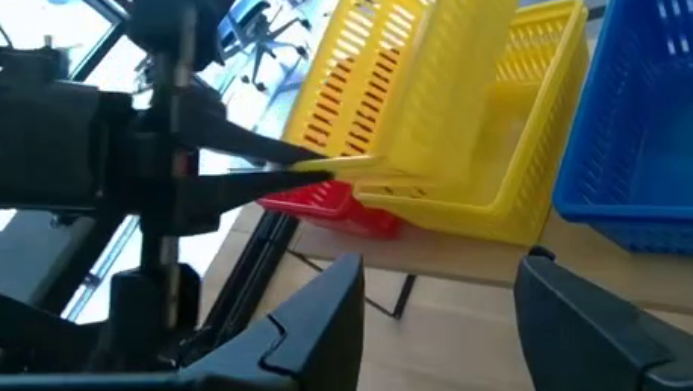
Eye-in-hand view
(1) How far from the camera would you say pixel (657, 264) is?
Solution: 23 cm.
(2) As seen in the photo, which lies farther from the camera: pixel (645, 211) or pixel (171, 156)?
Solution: Pixel (171, 156).
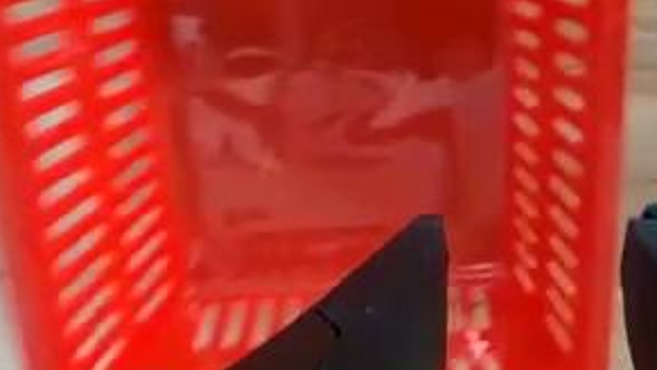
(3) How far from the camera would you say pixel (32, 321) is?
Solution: 15 cm.
